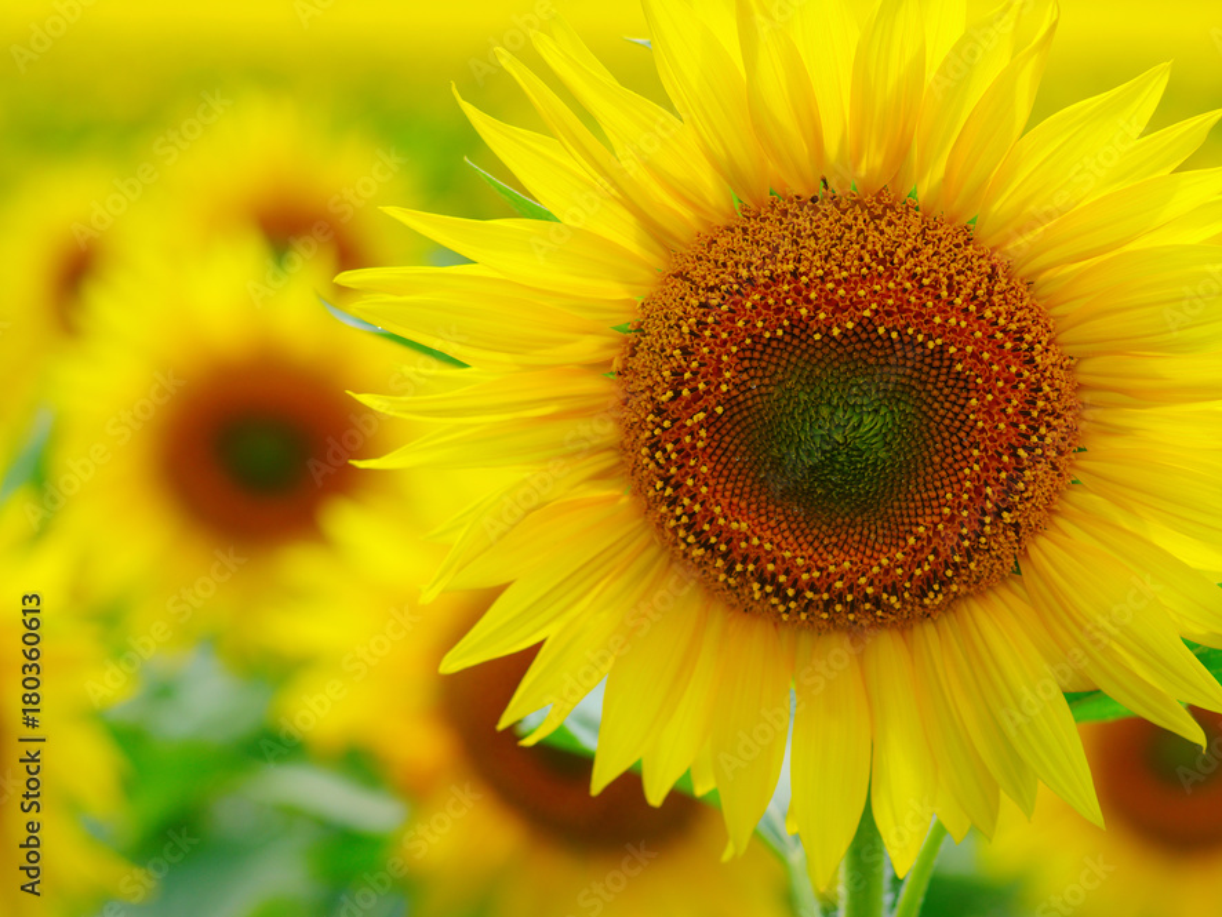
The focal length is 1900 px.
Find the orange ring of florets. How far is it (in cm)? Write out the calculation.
Location: (847, 410)
Opposite edges: (628, 344), (1066, 476)
Size in pixels = sqrt((1066 - 628)^2 + (476 - 344)^2) = 457 px
True size: about 12.0 cm
Depth = focal length * true size / size in pixels = 1900 * 12.0 / 457 = 49.9 cm
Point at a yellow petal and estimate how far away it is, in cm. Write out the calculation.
Location: (482, 290)
Opposite edges: (335, 279), (636, 315)
Size in pixels = sqrt((636 - 335)^2 + (315 - 279)^2) = 303 px
True size: about 7.6 cm
Depth = focal length * true size / size in pixels = 1900 * 7.6 / 303 = 47.7 cm
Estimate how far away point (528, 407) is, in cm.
49.1
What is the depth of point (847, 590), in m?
0.505
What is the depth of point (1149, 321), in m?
0.474
